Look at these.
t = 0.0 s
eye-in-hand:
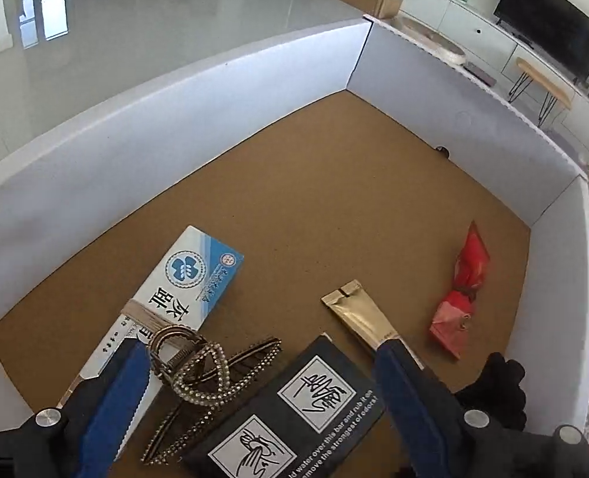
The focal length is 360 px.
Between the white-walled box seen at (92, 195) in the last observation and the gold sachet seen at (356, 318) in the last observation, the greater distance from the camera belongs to the gold sachet.
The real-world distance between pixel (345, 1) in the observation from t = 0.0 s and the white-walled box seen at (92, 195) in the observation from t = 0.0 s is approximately 284 cm.
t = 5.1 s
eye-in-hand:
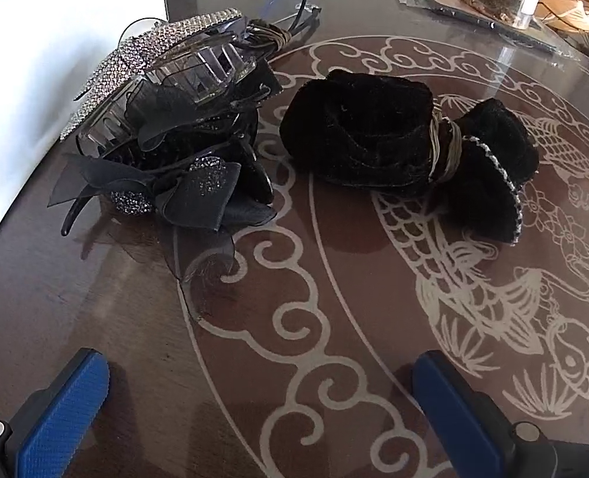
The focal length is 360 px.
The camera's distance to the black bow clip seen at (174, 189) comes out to 11 cm.
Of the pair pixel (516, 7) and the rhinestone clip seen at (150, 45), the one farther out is pixel (516, 7).
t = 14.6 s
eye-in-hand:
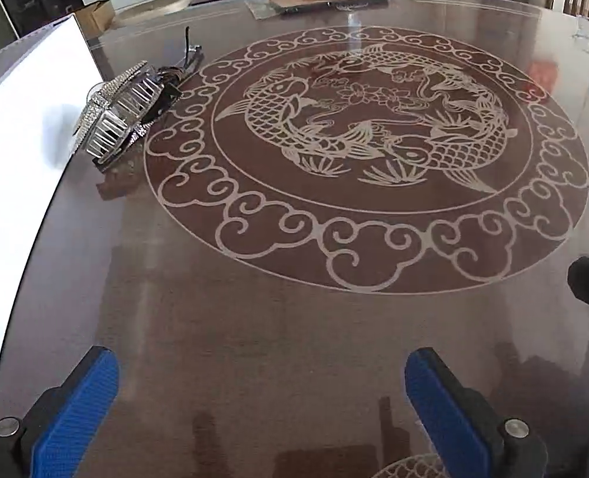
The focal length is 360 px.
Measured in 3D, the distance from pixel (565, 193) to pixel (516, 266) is 8 cm.
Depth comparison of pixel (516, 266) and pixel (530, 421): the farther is pixel (516, 266).
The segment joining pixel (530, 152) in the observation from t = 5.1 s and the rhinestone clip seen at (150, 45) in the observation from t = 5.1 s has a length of 16 cm.
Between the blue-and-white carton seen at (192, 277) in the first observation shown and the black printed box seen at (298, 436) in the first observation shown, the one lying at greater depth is the blue-and-white carton.
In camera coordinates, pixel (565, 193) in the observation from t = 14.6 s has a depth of 19 cm.
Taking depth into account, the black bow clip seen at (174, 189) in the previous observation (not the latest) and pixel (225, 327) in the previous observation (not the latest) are 5 cm apart.
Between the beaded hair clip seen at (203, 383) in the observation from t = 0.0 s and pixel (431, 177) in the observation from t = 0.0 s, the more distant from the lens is pixel (431, 177) in the observation from t = 0.0 s.
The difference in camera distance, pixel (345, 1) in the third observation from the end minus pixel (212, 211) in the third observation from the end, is 208 cm.
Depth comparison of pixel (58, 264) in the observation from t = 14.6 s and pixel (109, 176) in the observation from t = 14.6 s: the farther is pixel (109, 176) in the observation from t = 14.6 s.
